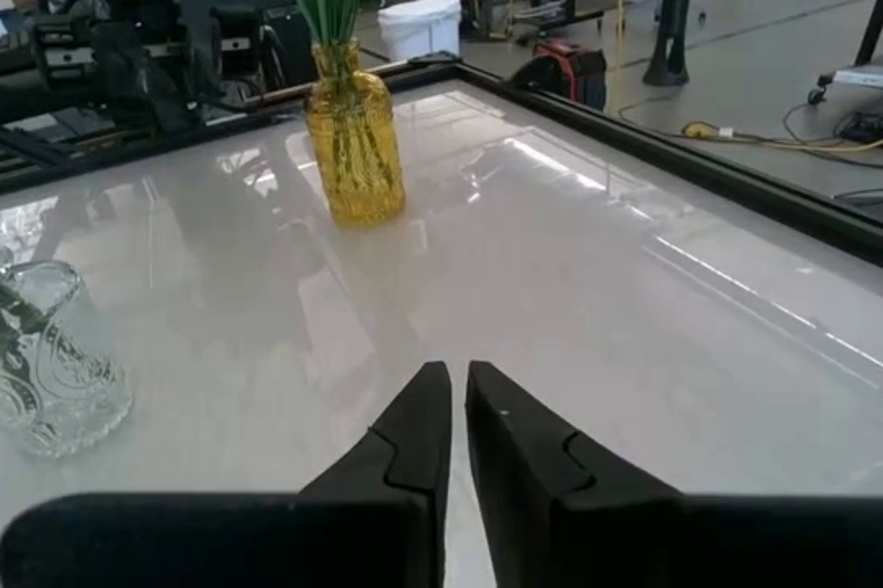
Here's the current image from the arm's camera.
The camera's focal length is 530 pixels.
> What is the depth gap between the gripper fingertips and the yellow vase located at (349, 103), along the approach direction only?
Around 300 mm.
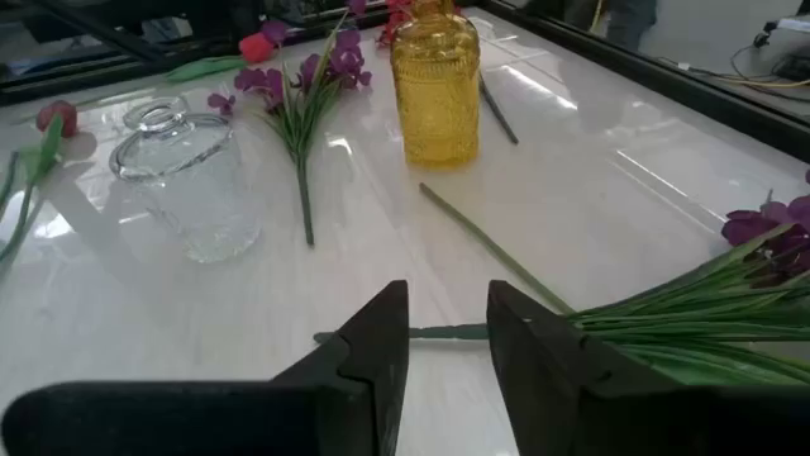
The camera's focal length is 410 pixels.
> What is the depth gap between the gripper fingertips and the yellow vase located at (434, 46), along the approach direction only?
Around 201 mm.
